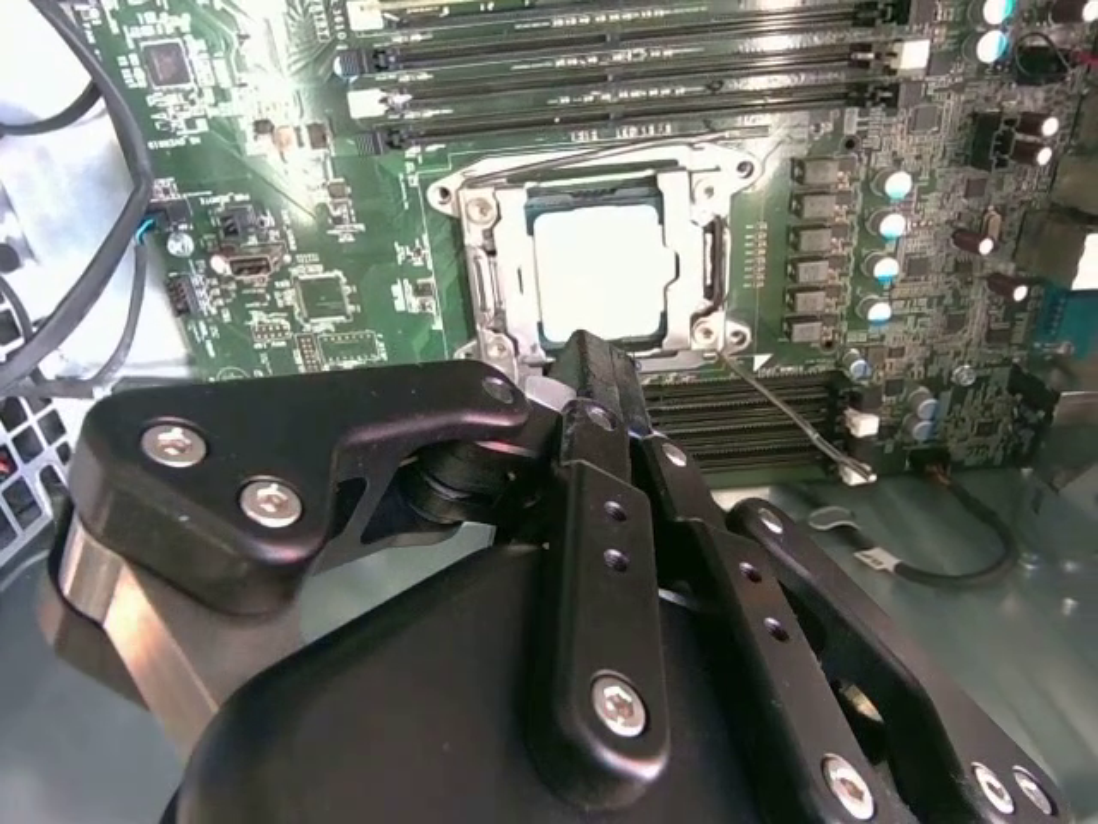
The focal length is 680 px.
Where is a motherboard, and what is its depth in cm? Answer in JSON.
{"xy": [802, 196], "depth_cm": 21.2}
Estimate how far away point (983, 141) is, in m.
0.204
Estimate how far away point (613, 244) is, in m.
0.215
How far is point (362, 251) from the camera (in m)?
0.225
